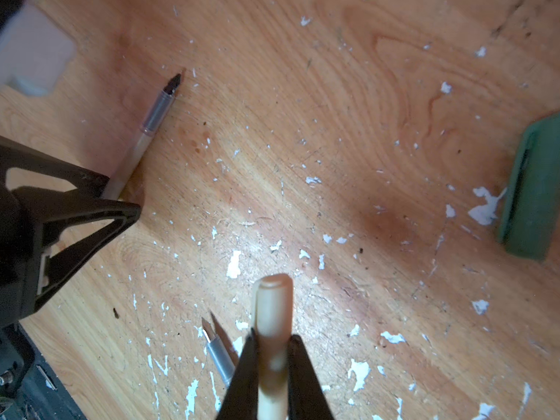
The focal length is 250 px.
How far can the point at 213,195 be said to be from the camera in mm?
166

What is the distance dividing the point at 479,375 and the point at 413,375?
1.18 inches

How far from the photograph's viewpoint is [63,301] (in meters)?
0.230

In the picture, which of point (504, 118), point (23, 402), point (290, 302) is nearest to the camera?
point (290, 302)

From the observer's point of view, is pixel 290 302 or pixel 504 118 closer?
pixel 290 302

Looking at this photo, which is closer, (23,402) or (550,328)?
(550,328)

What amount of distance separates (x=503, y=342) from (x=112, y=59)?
293mm

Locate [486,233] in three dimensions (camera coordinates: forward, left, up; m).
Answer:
(0.122, -0.099, -0.011)

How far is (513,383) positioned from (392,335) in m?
0.056

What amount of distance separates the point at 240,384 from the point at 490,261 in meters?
0.127

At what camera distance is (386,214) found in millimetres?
135

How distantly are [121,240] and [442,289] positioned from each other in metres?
0.224

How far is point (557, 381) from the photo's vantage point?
12.0 cm

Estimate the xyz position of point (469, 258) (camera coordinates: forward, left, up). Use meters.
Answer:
(0.125, -0.094, -0.023)

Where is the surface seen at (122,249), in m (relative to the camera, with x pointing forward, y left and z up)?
(0.199, 0.128, -0.030)

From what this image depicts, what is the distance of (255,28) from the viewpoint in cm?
14.5

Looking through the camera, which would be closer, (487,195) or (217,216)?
(487,195)

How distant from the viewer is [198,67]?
0.159 meters

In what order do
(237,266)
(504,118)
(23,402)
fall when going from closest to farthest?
(504,118) < (237,266) < (23,402)

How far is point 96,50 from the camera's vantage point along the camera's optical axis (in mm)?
184

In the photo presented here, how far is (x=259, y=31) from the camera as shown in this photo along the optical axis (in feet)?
0.473

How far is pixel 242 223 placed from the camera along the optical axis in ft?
0.531

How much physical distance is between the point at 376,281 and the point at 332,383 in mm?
68
